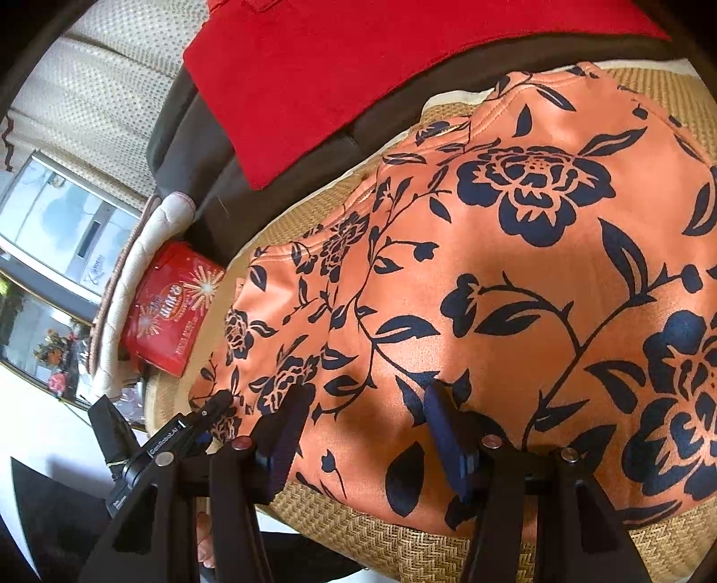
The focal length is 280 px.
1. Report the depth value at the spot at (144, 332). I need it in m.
Roughly 0.512 metres from the viewpoint.
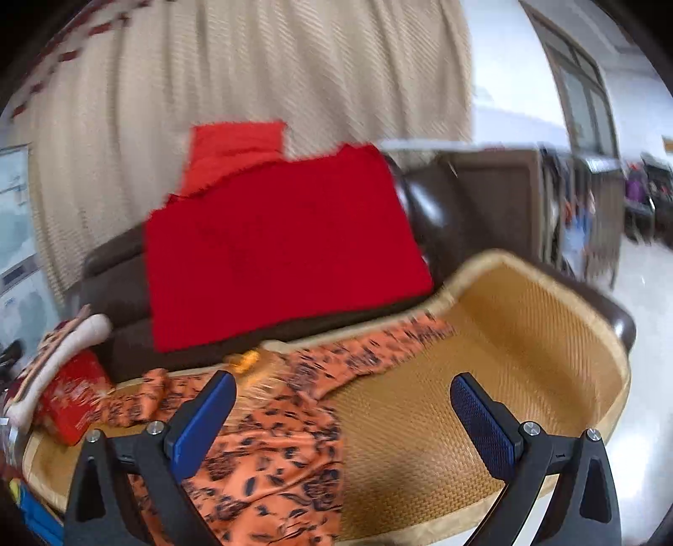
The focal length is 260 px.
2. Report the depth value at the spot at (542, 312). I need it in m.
Roughly 0.384 metres from the viewpoint.
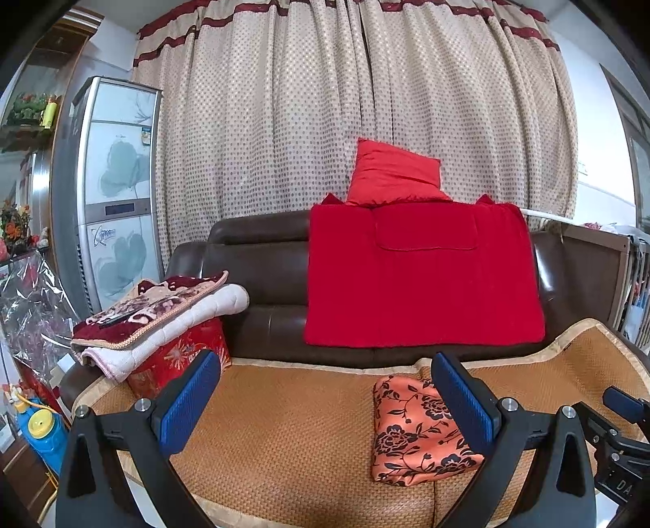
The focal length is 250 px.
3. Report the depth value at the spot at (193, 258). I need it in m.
Roughly 1.049 metres from the viewpoint.
